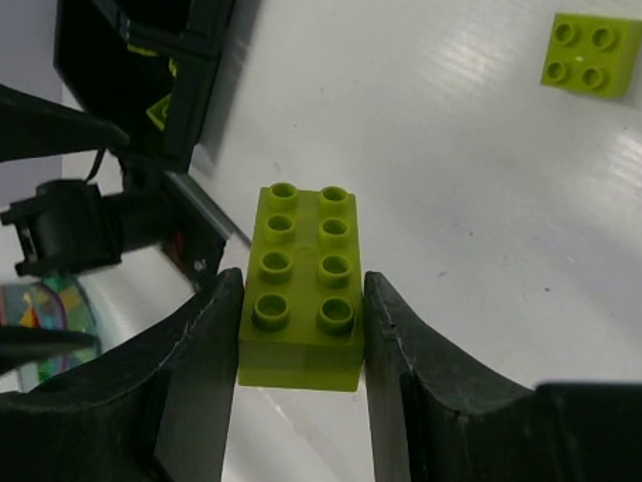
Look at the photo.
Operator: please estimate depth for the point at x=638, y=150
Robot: 23.9 centimeters
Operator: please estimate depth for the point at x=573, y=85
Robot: 23.5 centimeters
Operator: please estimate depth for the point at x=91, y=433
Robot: 5.3 centimeters
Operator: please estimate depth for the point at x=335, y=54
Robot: 36.0 centimeters
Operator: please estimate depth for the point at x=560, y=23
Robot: 22.9 centimeters
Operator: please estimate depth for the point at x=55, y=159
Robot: 79.9 centimeters
